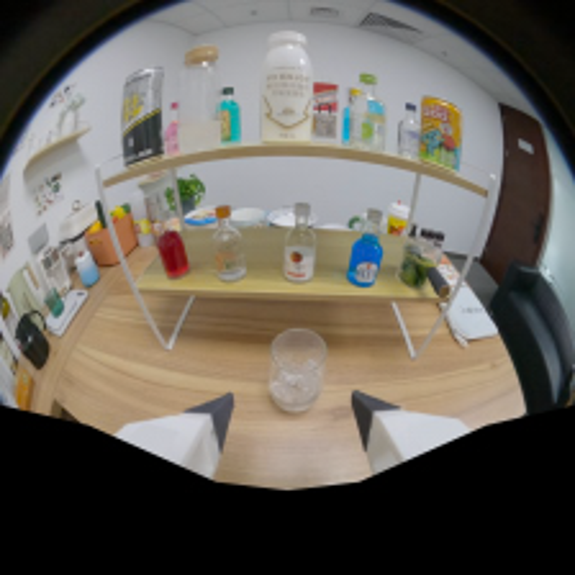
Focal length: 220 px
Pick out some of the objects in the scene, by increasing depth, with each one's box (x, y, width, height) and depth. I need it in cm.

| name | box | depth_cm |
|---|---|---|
| clear glass bottle | [349, 74, 36, 77] | 15.4 |
| clear glass bottle | [398, 103, 23, 56] | 22.1 |
| clear glass bottle | [221, 87, 20, 57] | 23.8 |
| clear glass bottle | [164, 103, 16, 54] | 24.6 |
| glass jar | [398, 234, 38, 54] | 25.1 |
| clear glass bottle | [285, 203, 31, 79] | 25.3 |
| clear glass bottle | [213, 205, 33, 77] | 25.4 |
| blue liquid bottle | [347, 208, 35, 80] | 25.6 |
| red liquid bottle | [157, 223, 33, 57] | 27.1 |
| clear glass cup | [270, 329, 56, 84] | 29.4 |
| two-tier wooden shelf rack | [95, 144, 400, 215] | 36.5 |
| green plant | [164, 175, 41, 35] | 127.1 |

